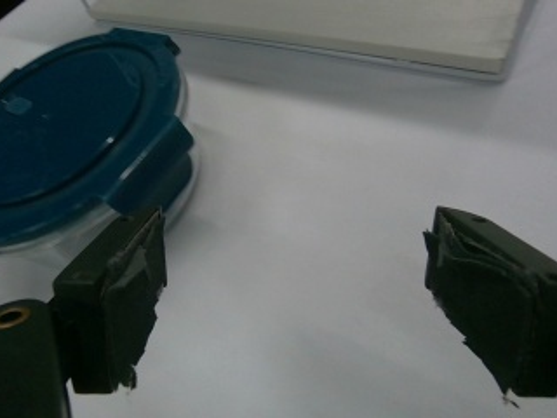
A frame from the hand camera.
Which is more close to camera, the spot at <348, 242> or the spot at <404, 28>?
The spot at <348, 242>
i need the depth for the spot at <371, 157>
217 mm
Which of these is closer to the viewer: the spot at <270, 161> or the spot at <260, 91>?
The spot at <270, 161>
